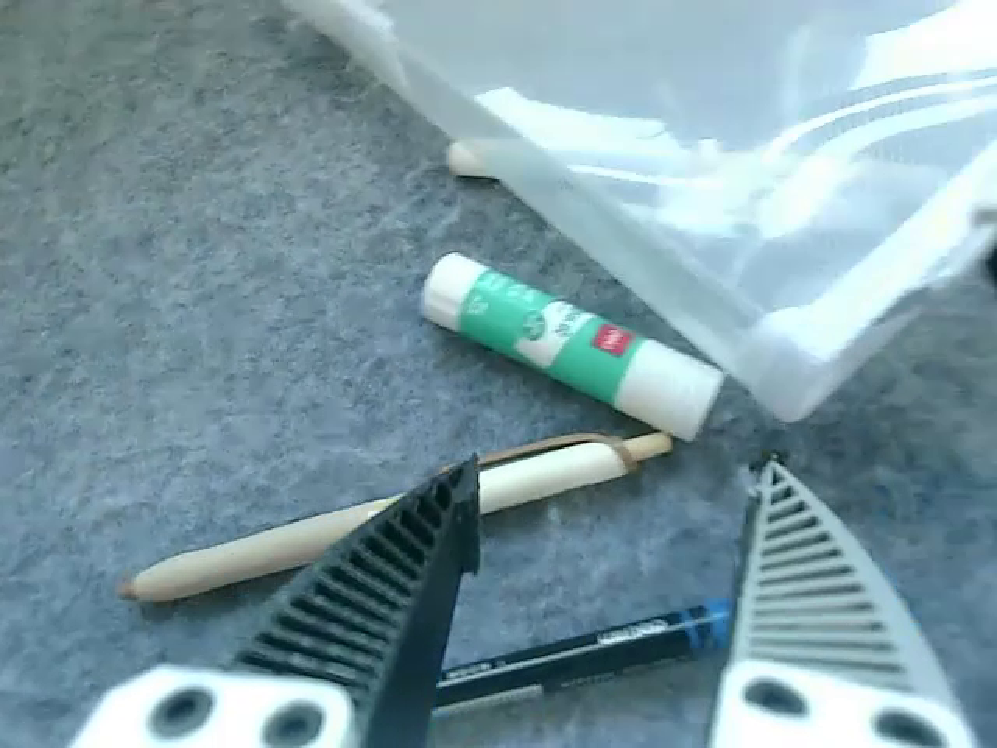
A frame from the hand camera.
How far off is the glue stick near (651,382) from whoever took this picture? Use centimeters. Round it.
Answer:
17 cm
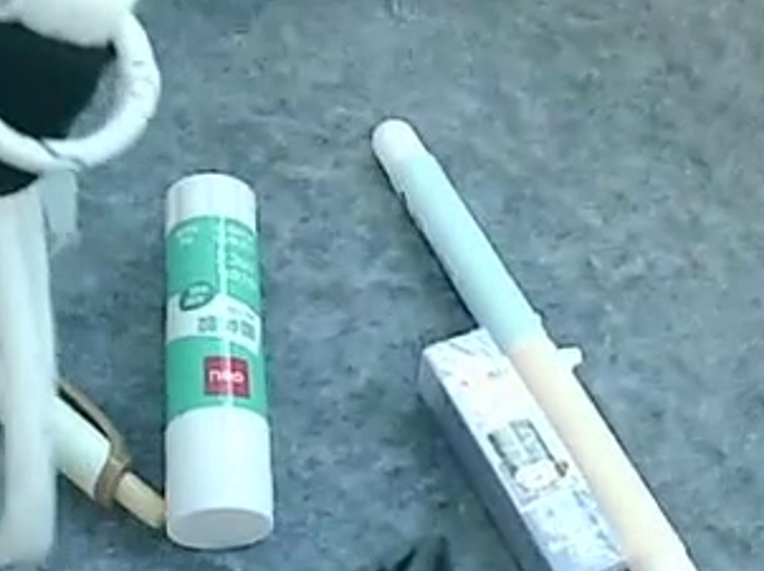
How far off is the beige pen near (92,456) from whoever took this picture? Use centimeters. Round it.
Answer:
22 cm
